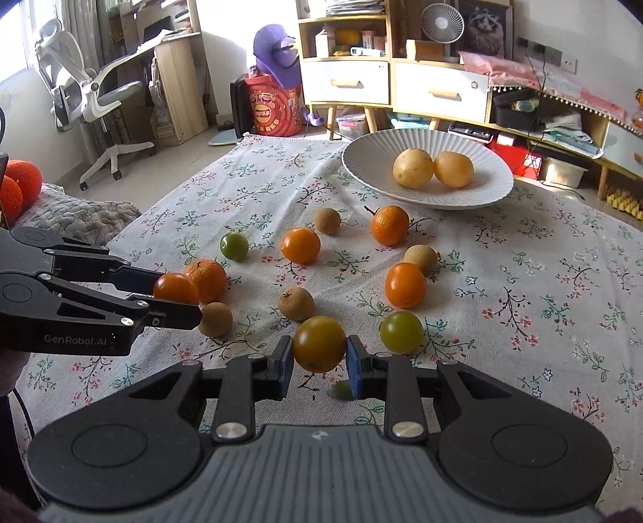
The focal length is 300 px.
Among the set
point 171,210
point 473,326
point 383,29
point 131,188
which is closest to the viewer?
point 473,326

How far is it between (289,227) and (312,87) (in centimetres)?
108.0

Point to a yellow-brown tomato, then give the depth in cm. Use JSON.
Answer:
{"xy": [318, 343], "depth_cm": 13.1}

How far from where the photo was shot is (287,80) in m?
1.157

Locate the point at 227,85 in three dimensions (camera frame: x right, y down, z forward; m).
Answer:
(-0.564, -1.154, 1.517)

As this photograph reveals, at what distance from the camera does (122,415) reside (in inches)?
2.05

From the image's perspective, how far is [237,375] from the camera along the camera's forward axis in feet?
0.263

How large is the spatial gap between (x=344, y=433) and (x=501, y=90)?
1213mm

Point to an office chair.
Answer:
[88, 92]

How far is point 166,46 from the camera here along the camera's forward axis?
1.186m

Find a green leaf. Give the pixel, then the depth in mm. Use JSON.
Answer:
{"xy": [340, 389], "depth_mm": 182}

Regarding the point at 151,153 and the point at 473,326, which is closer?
the point at 473,326

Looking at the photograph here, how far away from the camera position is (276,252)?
0.281 meters

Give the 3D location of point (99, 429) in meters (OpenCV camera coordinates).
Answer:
(-0.048, 0.034, 0.045)

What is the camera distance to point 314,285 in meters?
0.245

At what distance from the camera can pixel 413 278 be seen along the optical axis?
213 mm

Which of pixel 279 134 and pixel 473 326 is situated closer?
pixel 473 326

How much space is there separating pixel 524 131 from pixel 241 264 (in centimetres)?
115.6

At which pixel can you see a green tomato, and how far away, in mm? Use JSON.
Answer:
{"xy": [402, 331], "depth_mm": 186}

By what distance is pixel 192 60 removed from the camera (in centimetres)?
141.1

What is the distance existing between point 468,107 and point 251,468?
123.0 centimetres
